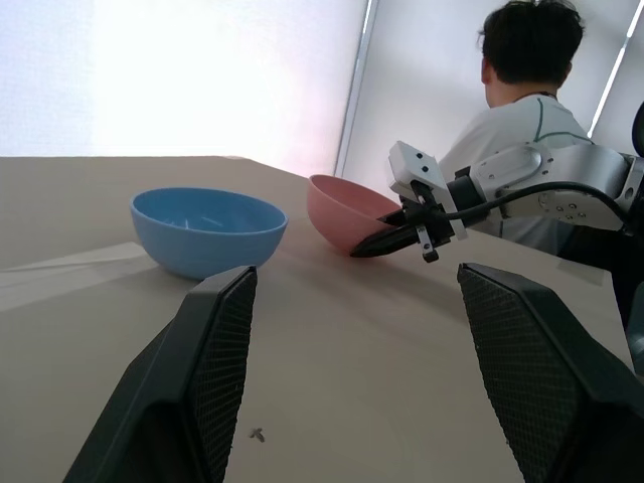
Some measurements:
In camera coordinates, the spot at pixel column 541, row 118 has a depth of 83.7 centimeters.
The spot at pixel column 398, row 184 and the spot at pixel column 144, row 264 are 23.6 centimeters apart.
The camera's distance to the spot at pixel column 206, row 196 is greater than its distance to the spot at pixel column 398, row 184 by 7.1 centimeters.
